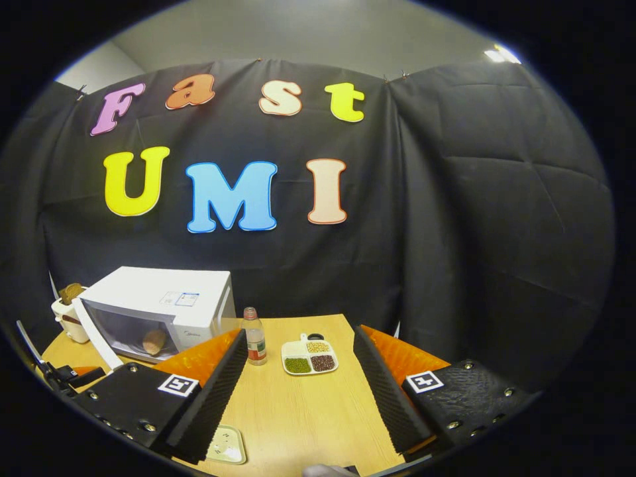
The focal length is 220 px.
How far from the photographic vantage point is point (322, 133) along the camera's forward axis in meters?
0.792

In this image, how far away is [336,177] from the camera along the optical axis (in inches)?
32.83

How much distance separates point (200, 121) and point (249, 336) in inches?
34.56

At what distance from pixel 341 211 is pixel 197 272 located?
1.974 feet

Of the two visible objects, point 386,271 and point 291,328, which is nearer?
point 291,328

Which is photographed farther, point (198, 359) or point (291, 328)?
point (291, 328)

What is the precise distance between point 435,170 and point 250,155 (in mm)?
725

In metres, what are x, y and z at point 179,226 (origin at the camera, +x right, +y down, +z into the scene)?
(-0.521, -0.053, 0.677)

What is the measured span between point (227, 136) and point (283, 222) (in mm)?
454

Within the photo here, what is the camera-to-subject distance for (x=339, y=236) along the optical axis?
872 mm

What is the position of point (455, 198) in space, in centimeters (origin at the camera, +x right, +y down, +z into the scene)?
(50.9, -16.7, 65.0)

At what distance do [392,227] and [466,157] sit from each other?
1.581ft

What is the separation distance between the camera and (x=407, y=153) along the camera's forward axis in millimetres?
812

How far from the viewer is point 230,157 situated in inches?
27.57

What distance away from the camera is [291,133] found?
755 mm

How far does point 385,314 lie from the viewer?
97.7 centimetres

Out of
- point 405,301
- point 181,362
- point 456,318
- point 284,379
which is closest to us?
point 181,362

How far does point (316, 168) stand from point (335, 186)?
11.3 cm

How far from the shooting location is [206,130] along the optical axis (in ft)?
2.117

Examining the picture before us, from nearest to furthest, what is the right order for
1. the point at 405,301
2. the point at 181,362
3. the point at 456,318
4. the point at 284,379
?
the point at 181,362 < the point at 284,379 < the point at 456,318 < the point at 405,301

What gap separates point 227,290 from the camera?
1.758ft

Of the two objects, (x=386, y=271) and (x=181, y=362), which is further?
(x=386, y=271)

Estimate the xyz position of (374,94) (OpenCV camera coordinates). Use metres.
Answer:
(0.313, -0.833, 0.820)
